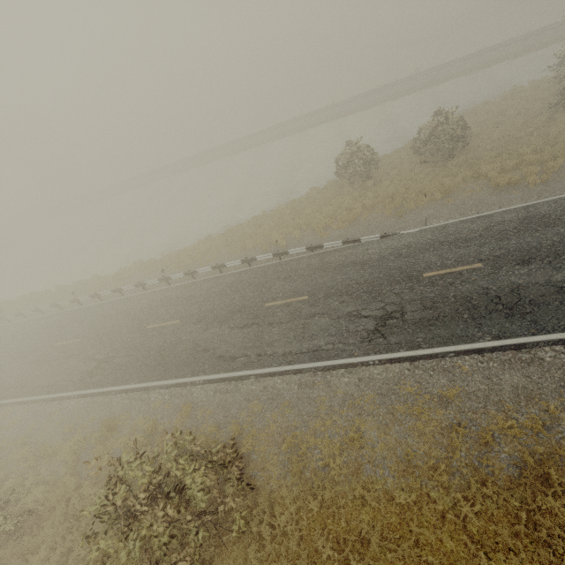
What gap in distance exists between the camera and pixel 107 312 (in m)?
19.2

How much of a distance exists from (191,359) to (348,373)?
735 cm

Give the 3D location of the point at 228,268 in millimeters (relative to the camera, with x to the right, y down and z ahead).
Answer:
(-3558, -897, 18516)

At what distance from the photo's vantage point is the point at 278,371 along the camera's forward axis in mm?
11352

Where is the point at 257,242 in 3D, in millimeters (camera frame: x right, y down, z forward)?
(-1713, -2735, 19234)

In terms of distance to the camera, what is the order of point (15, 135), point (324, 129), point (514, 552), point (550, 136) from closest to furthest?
point (514, 552), point (550, 136), point (324, 129), point (15, 135)

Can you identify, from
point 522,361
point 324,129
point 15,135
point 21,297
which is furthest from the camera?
point 15,135

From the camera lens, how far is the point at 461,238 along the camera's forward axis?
516 inches

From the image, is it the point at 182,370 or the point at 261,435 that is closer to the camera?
the point at 261,435

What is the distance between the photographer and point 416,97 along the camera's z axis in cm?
3241

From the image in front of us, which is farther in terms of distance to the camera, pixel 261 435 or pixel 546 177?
pixel 546 177

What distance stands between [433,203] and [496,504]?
14.0 m

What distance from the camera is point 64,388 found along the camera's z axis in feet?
49.1

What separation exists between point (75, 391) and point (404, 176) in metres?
23.2

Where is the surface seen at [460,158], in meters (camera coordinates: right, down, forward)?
(11.31, -7.89, 17.97)

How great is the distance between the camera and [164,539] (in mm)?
6043

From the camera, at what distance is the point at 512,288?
34.2ft

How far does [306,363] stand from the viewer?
11156 mm

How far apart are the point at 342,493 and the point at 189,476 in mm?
4319

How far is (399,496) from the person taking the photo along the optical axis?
759cm

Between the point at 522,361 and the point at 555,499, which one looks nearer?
the point at 555,499
